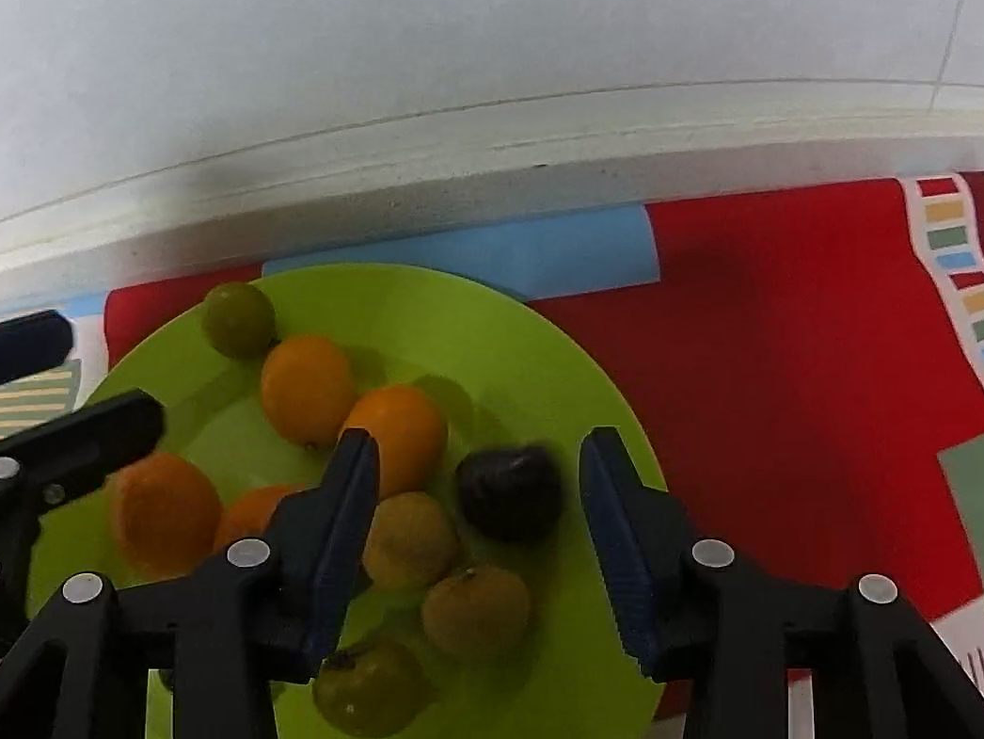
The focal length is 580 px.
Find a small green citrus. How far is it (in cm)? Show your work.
Position in the image: (238, 318)
Opposite edges: (238, 281), (238, 361)
Apparent size = 361 - 281 = 80 px
Real size ≈ 2.9 cm
Distance = focal length · real size / apparent size = 580 · 2.9 / 80 = 21.0 cm
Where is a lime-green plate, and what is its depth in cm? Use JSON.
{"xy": [547, 384], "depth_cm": 17.5}
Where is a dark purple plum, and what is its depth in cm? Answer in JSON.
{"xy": [509, 492], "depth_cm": 14.3}
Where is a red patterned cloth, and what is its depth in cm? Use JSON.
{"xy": [801, 356], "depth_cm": 18.1}
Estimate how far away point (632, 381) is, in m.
0.186
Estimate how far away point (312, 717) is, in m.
0.124
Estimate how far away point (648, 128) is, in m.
0.207
